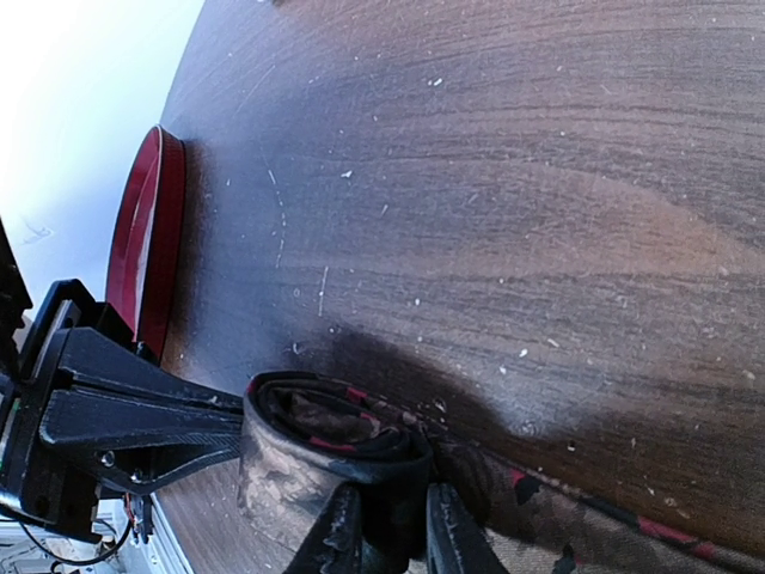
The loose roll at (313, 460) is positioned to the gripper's left.
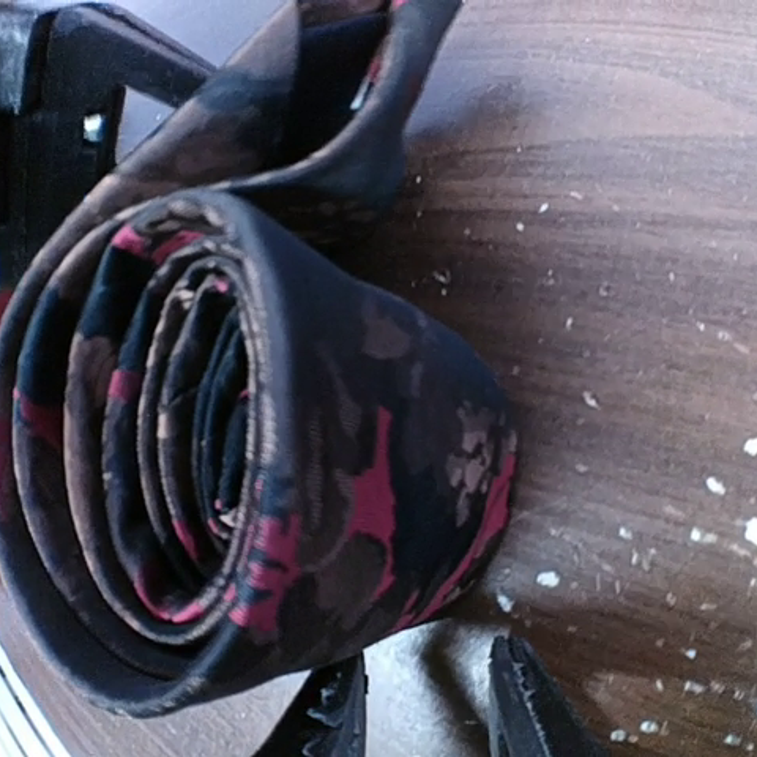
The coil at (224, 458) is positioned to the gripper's left.
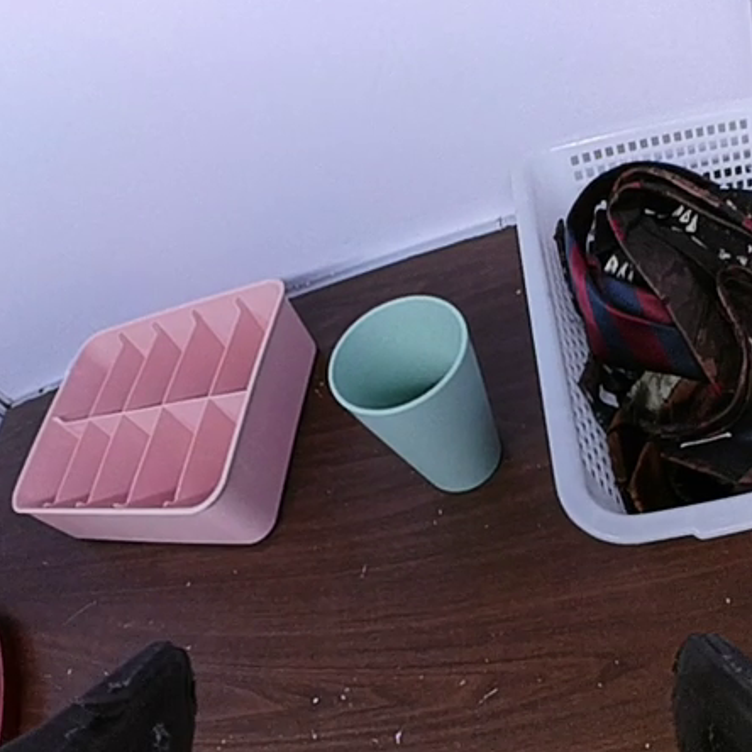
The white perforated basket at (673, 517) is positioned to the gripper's right.
